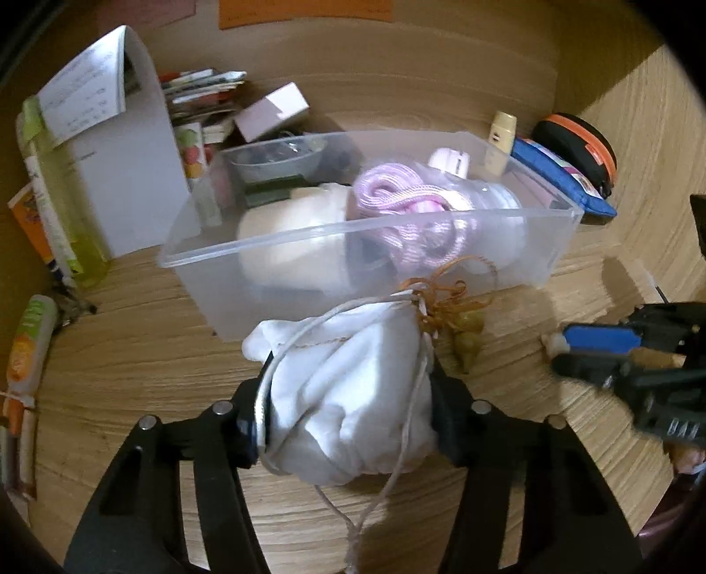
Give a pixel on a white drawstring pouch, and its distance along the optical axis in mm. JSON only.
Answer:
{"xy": [353, 388], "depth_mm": 83}

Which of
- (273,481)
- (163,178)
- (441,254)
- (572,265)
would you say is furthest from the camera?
(572,265)

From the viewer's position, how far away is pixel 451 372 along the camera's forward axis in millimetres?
143

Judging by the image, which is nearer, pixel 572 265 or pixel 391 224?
pixel 391 224

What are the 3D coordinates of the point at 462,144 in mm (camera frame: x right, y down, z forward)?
(121, -156, 248)

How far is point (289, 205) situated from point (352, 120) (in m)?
0.24

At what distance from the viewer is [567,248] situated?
23.2cm

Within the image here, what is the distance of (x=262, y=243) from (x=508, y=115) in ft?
1.27

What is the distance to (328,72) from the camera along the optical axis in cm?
25.5

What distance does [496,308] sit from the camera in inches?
6.91

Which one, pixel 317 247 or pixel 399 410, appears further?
pixel 317 247

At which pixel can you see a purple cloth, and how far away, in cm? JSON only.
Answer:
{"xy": [397, 194], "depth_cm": 18.2}

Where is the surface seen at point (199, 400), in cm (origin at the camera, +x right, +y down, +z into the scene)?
(-8.6, 6.4, 12.7)

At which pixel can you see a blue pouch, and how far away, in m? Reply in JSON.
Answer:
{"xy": [560, 177], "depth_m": 0.250}

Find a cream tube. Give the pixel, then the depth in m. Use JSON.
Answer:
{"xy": [501, 141], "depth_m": 0.313}

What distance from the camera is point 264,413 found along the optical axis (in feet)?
0.25

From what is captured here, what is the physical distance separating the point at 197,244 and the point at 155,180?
0.13m

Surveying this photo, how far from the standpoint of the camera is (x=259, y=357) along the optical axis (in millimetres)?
117

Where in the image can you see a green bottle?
[66,199]

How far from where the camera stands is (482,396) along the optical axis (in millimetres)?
131

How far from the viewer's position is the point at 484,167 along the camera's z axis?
0.23 meters

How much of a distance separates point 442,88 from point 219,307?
383 mm

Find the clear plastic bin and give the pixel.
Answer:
(308, 231)
